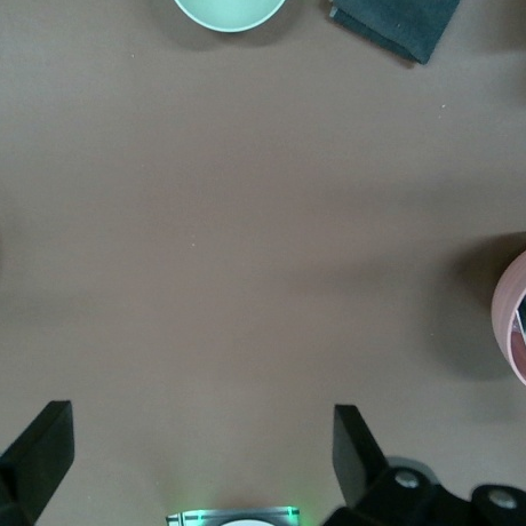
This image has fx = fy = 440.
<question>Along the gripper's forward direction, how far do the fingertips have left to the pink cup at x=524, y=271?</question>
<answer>30.0 centimeters.</answer>
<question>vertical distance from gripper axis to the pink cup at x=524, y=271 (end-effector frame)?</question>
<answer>0.5 centimeters up.</answer>
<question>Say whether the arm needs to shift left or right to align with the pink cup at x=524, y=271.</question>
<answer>Right.</answer>
